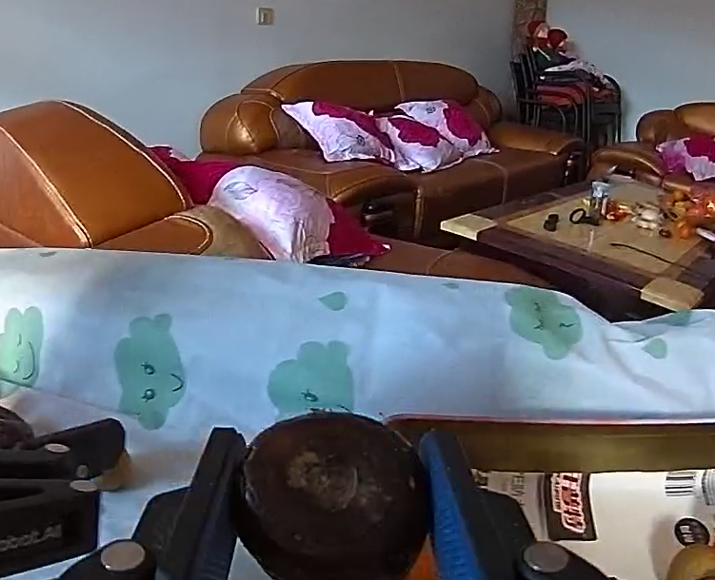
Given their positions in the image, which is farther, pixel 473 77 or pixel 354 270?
pixel 473 77

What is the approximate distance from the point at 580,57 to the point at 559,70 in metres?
0.51

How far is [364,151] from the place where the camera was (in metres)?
2.38

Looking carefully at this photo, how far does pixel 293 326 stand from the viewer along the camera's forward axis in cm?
30.0

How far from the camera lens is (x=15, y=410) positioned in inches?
11.40

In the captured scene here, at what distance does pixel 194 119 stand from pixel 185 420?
2553mm

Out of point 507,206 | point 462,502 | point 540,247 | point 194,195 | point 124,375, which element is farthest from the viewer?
point 507,206

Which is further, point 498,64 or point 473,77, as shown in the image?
point 498,64

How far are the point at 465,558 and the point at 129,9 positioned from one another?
104.07 inches

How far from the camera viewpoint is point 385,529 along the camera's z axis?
9.9 cm

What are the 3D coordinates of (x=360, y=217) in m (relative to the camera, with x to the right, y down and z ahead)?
(0.011, -0.269, 2.154)

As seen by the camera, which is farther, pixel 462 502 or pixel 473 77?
pixel 473 77

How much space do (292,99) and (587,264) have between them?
1681mm

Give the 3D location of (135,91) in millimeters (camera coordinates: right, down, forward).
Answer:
(-969, -880, 2342)

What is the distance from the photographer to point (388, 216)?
225.2cm

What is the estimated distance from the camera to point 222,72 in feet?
8.60

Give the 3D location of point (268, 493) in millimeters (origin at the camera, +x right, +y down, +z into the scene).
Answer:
(-16, 37, 99)

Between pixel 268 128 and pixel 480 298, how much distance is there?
2312 millimetres

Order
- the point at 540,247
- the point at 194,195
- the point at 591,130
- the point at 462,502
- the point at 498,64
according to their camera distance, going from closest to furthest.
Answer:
the point at 462,502
the point at 194,195
the point at 540,247
the point at 591,130
the point at 498,64

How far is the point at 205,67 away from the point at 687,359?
2.68 meters

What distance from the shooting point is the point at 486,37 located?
400.9 centimetres

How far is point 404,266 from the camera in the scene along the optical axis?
1.53 m

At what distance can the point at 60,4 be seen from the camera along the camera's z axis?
1950 mm
